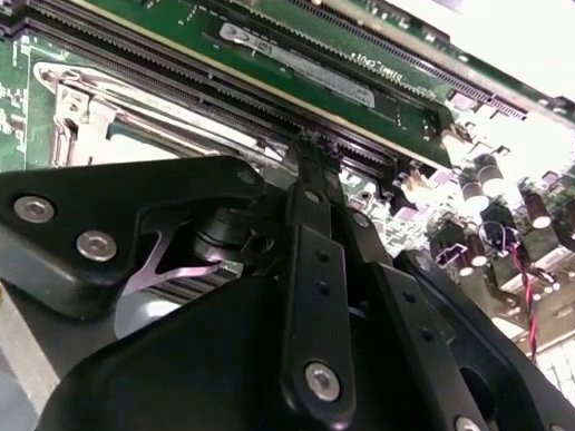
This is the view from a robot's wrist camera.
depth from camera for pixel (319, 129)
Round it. 6in from the camera.
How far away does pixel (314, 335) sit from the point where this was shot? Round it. About 3in.
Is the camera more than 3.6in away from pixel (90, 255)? Nope
